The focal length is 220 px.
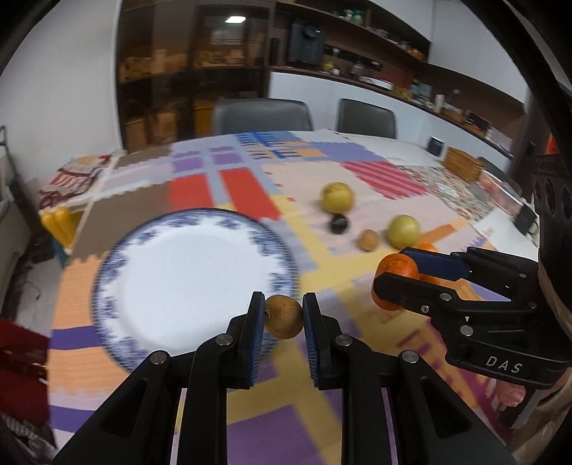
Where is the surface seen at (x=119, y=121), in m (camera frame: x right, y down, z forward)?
(-0.864, -0.646, 0.783)

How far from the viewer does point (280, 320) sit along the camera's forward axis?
119mm

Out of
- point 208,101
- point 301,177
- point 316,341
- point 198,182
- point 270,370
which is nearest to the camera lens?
point 316,341

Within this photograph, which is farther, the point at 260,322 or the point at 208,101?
the point at 208,101

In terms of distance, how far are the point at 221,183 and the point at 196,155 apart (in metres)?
0.167

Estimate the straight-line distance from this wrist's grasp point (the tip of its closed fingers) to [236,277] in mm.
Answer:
96

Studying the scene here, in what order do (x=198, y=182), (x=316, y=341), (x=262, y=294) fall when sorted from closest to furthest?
1. (x=316, y=341)
2. (x=262, y=294)
3. (x=198, y=182)

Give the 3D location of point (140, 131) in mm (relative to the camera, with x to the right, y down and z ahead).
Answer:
(-813, -633, 934)

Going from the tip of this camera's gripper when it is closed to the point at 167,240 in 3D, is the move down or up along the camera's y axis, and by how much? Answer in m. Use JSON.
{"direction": "up", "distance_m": 0.039}

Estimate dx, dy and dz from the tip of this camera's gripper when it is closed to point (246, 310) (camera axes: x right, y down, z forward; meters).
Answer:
(-0.033, 0.025, 0.058)

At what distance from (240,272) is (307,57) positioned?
164.6cm

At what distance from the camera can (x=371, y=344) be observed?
0.576 feet

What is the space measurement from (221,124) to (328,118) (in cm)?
87.4

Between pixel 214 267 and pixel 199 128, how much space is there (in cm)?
111.2

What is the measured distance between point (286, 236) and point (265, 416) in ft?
0.658

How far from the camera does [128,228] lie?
0.833 ft

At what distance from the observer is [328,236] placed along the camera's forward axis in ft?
0.918

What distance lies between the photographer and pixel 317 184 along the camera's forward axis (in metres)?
0.386

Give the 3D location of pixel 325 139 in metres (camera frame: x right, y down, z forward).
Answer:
(0.133, -0.329, 0.636)

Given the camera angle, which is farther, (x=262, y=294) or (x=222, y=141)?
(x=222, y=141)

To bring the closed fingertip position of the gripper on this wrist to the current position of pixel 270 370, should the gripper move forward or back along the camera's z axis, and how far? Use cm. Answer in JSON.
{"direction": "forward", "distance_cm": 2.4}

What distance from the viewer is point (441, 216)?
371 mm

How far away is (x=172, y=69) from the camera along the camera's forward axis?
0.768 metres

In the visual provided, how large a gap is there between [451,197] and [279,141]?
0.509 metres

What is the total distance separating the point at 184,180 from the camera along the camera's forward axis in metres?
0.361

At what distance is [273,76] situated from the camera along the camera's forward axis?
904 mm

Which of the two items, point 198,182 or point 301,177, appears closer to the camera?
point 198,182
